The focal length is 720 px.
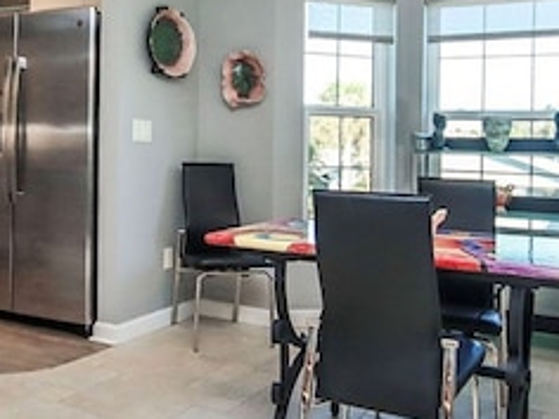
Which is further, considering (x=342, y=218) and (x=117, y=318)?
(x=117, y=318)

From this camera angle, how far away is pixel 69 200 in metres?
3.96

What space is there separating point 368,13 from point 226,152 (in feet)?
4.09

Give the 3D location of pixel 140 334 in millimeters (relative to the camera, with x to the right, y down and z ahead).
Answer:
(-794, 701, 4026)

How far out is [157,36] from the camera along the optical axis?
400cm

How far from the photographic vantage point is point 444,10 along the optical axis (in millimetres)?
4506

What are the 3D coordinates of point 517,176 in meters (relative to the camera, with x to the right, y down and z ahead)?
(1.35, -0.20, 4.39)

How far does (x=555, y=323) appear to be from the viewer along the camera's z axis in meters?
4.22

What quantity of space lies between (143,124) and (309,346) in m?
2.22

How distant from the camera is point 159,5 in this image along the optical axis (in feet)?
13.3

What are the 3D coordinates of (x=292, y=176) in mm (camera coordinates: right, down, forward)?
(59, -208, 4414)

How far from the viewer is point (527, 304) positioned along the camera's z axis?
254 cm

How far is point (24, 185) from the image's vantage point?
160 inches

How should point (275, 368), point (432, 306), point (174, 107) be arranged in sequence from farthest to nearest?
1. point (174, 107)
2. point (275, 368)
3. point (432, 306)

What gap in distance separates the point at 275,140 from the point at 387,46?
951 millimetres

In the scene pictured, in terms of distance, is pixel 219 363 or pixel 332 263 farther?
pixel 219 363

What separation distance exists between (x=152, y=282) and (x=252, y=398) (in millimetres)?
1286

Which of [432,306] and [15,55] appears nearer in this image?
[432,306]

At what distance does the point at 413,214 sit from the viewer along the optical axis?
193 centimetres

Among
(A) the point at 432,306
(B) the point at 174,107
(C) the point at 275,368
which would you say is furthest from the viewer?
(B) the point at 174,107

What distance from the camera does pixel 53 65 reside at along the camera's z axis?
3960 mm

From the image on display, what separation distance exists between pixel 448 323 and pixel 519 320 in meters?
0.30

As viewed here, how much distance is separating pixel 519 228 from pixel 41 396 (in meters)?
2.57
